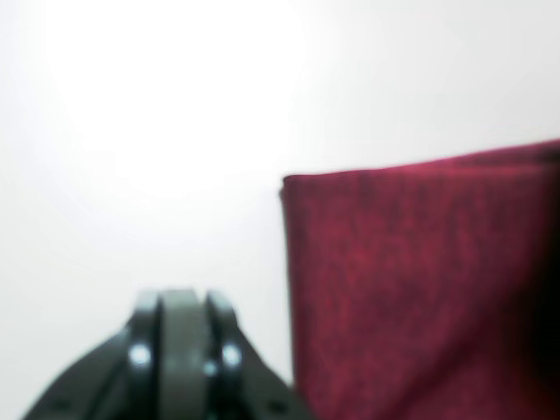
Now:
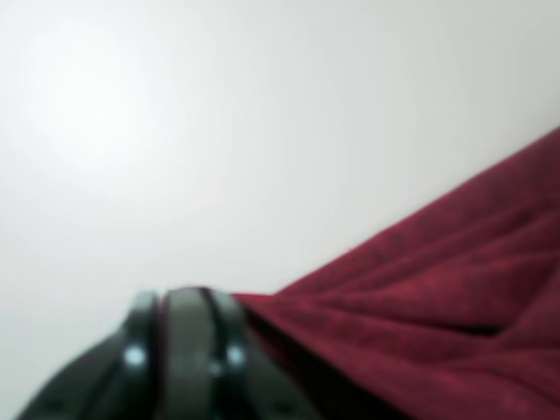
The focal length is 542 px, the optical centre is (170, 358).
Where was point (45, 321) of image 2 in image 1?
[29, 188]
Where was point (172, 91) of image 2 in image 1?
out of view
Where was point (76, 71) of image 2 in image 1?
out of view
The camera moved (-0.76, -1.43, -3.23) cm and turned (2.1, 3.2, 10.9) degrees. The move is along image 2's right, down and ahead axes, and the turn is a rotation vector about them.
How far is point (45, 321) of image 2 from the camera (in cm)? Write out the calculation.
In image 1: (29, 188)
Lens distortion: small
Without the rotation = (29, 188) rotated by (-2.1, -3.2, -10.9) degrees = (-30, 239)
Parallax in y = 239 - 321 = -82 px
Pixels from centre = 239 - 358 = -119 px
Depth = (focal length * move down - pixels from centre * move ahead) / parallax = (542 * (-1.43) - (-119) * (-3.23)) / (-82) = (-775.06 - 384.37) / (-82) = -1159.43 / (-82) = 14.1 cm
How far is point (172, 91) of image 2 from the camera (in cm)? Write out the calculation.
In image 1: out of view, so can't triangulate
Estimated depth ≈ 14.3 cm
